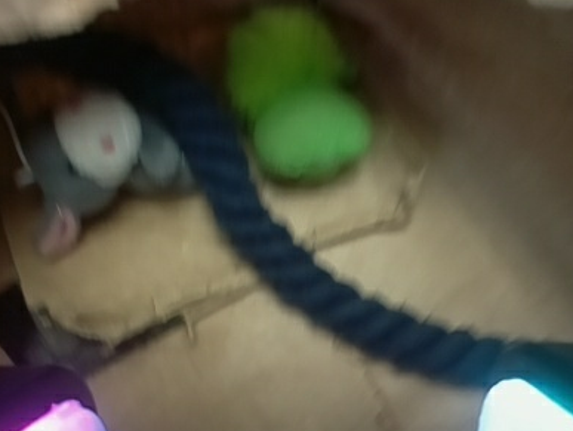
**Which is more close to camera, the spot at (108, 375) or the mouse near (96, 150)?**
The mouse near (96, 150) is the nearer one.

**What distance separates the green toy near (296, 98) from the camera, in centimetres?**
I'd estimate 16 centimetres.

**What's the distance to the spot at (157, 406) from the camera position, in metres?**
0.17 metres from the camera.

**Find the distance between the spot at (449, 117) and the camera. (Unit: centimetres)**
That's 18 centimetres.

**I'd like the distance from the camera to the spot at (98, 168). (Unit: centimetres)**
Around 15 centimetres.

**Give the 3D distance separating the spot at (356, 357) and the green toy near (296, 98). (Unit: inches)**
4 inches

